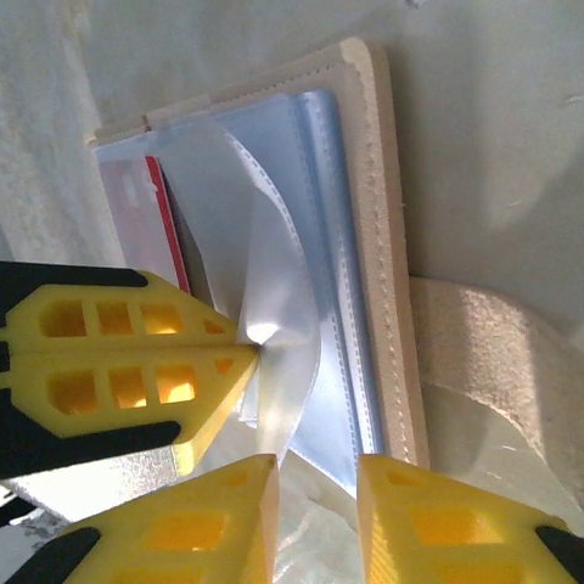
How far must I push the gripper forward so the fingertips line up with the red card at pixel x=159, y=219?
Around 8.6 centimeters.
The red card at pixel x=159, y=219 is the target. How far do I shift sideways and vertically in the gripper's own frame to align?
5.2 centimeters left; 2.6 centimeters up.
